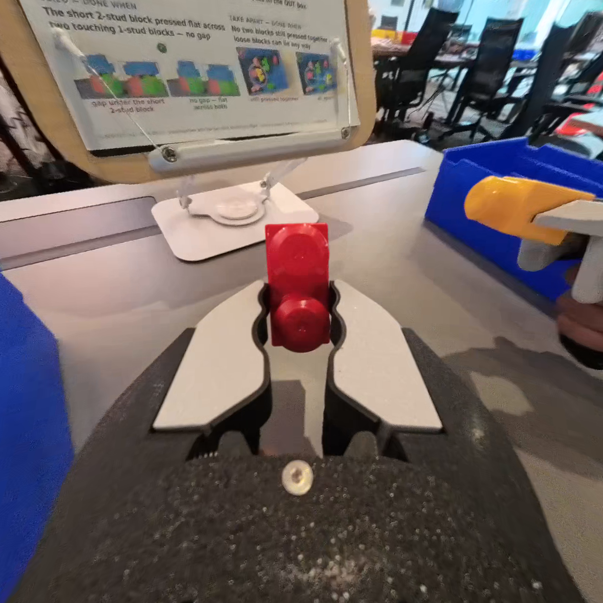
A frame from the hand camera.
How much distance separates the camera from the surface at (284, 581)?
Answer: The depth of the surface at (284, 581) is 3.8 centimetres.
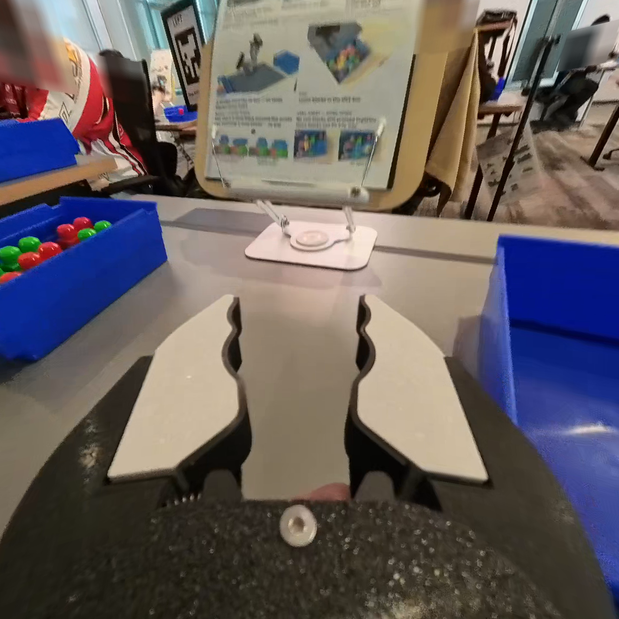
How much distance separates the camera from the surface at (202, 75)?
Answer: The depth of the surface at (202, 75) is 45.7 centimetres.
